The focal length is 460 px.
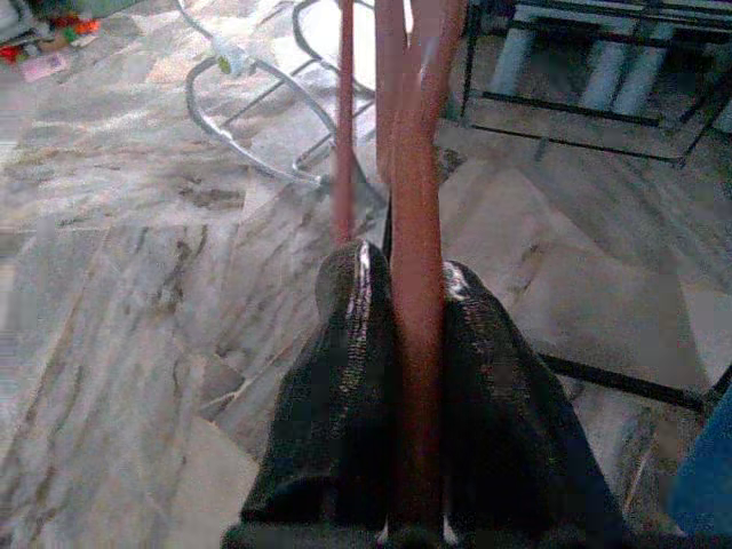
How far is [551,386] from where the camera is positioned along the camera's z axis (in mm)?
65

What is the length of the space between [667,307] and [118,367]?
3.413 ft

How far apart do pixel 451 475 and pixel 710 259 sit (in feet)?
3.74

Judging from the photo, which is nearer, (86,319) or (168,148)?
(86,319)

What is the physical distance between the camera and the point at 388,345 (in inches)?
2.53

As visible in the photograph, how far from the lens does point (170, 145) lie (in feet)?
3.93

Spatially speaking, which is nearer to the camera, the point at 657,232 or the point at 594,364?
the point at 594,364

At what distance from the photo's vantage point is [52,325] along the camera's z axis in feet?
2.94

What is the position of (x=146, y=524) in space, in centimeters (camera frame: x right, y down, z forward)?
(-33.0, 38.0, 69.7)

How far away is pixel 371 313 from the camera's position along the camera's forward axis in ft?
0.22

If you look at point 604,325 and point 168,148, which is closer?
point 604,325

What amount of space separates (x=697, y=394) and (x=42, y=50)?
1.96 meters

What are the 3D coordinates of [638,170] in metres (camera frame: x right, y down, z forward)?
(0.651, -0.239, 1.113)

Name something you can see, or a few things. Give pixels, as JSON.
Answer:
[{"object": "pink-red hanger", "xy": [418, 172]}]

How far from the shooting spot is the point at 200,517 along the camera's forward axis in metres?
0.70

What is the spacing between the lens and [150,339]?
2.868 ft

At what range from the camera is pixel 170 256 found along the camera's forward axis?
98.6 centimetres

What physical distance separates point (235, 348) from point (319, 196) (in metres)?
0.41
